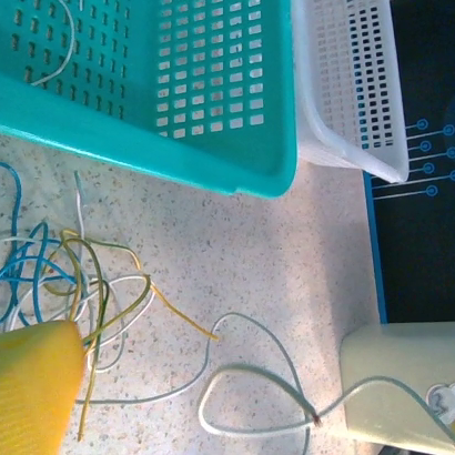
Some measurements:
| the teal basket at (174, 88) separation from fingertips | 23 cm |
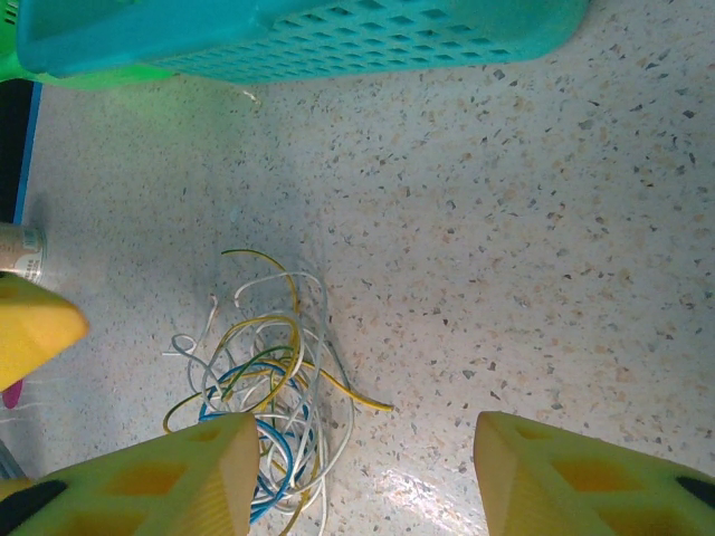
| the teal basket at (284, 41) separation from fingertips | 13 cm |
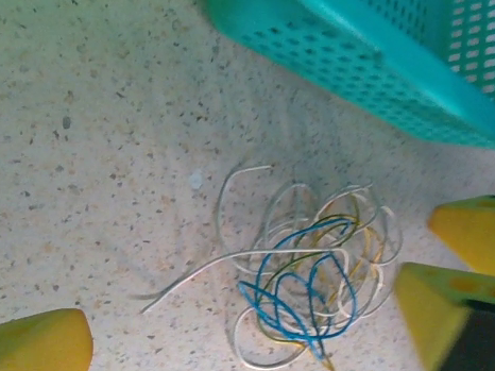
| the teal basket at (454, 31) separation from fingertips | 31 cm |
